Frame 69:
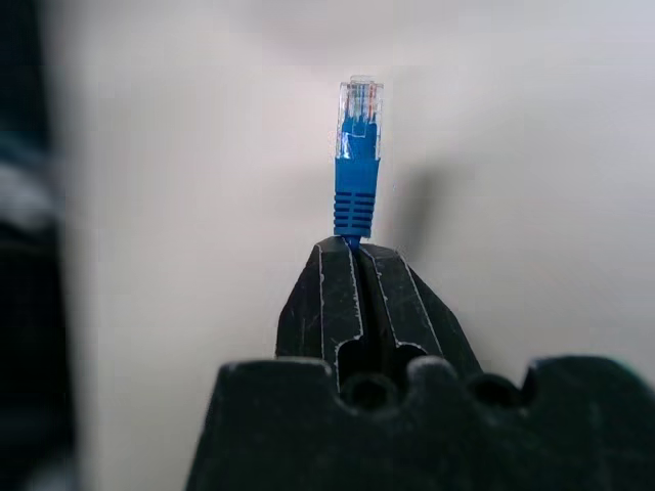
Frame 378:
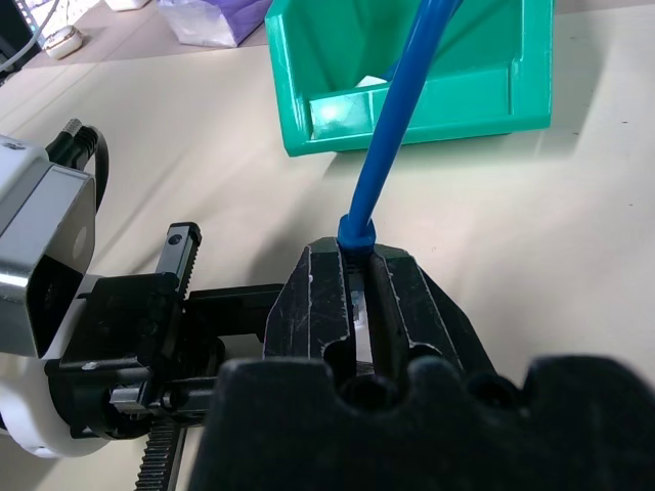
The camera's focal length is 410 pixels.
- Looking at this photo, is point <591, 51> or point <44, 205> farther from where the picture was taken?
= point <591, 51>
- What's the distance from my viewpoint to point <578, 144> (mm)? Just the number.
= 169
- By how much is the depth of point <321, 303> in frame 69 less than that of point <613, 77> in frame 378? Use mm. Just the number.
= 108
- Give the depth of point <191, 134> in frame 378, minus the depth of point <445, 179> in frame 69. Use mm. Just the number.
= 164
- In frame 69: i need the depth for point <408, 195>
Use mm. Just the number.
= 117
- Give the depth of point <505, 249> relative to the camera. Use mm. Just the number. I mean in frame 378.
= 156
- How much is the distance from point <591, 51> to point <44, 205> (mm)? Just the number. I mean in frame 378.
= 231
